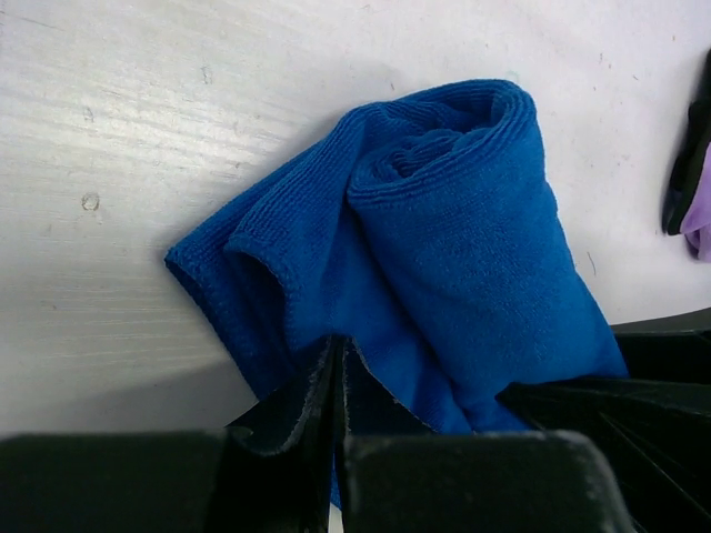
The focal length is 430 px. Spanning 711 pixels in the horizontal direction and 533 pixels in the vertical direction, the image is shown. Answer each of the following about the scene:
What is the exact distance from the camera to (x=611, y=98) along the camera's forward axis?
0.963 ft

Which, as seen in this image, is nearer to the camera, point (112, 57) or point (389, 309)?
point (112, 57)

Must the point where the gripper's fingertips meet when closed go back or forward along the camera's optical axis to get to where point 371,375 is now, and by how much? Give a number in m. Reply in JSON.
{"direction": "back", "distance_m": 0.043}

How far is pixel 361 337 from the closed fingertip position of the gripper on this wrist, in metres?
0.008

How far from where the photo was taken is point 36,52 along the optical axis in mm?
96

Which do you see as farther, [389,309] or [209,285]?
[389,309]

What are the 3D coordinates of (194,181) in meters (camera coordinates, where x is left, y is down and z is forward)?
(0.047, -0.025, 0.122)

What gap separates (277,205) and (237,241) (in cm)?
1.5

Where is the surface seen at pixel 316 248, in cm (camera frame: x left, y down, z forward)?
(1.4, -0.7, 13.1)

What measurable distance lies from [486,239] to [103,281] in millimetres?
105

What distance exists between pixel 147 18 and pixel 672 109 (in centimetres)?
42.9

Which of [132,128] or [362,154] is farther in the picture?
[362,154]

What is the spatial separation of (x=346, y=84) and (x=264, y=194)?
5.5 centimetres

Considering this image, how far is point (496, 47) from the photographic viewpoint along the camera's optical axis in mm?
204

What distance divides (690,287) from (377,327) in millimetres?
485

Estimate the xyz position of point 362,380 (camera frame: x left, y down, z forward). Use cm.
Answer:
(0.0, 2.6, 10.1)

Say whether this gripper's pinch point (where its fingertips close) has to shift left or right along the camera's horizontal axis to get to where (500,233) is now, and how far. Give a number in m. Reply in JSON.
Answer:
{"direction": "right", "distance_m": 0.049}

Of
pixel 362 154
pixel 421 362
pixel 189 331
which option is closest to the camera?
pixel 189 331

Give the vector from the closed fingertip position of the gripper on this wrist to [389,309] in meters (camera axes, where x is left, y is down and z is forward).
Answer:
(-0.018, -0.010, 0.011)

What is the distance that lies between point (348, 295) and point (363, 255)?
0.59 inches

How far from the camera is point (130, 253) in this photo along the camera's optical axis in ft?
0.370

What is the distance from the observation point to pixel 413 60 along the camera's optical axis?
171 millimetres

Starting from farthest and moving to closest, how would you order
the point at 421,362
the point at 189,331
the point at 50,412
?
the point at 421,362, the point at 189,331, the point at 50,412

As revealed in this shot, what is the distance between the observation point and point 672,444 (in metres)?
0.145

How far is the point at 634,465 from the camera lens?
15.2 centimetres

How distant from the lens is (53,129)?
0.326ft

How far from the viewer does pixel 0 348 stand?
3.84 inches
